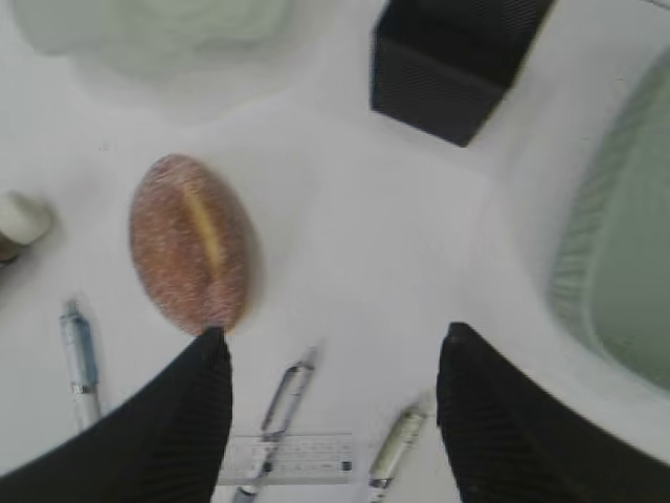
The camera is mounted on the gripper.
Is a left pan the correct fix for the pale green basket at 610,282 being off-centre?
No.
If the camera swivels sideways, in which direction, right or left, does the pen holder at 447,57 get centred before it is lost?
Right.
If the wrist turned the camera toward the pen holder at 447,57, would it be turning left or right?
Right.
